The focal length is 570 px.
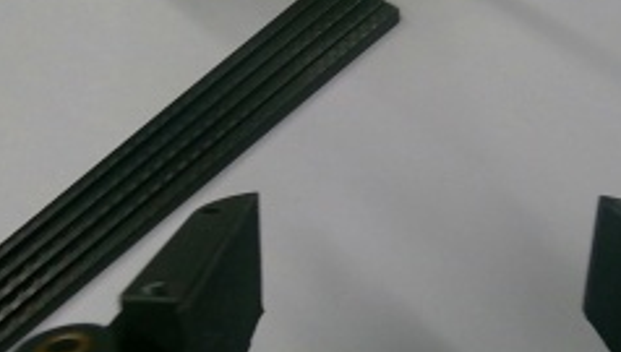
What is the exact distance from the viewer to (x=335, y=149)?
0.562 feet

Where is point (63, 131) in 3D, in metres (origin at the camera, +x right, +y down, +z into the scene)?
(-0.079, -0.014, 0.192)

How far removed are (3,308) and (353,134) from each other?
10.8 centimetres

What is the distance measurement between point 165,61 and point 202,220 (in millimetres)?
127

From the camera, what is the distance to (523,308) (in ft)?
0.448

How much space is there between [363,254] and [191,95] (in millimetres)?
78

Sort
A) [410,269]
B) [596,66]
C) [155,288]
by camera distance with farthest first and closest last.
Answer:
[596,66] > [410,269] > [155,288]

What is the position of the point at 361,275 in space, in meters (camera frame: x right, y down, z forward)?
(0.014, 0.026, 0.149)

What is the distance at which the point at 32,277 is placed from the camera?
0.162 meters

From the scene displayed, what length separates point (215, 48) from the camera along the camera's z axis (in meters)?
0.201

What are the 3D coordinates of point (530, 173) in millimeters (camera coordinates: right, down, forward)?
(63, -1, 156)

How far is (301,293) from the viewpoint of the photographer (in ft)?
0.490

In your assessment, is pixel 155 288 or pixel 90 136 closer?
pixel 155 288

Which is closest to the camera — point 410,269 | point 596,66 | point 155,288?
point 155,288

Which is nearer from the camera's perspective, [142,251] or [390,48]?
[142,251]

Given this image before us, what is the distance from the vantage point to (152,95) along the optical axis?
0.637 ft

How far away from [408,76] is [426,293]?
73mm

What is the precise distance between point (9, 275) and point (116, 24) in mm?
98

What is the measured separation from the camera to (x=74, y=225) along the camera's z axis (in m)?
0.169

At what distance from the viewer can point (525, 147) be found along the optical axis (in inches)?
6.31

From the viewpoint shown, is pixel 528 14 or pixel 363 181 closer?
pixel 363 181

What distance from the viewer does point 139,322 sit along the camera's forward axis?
0.067 metres

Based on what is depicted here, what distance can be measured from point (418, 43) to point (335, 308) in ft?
0.309
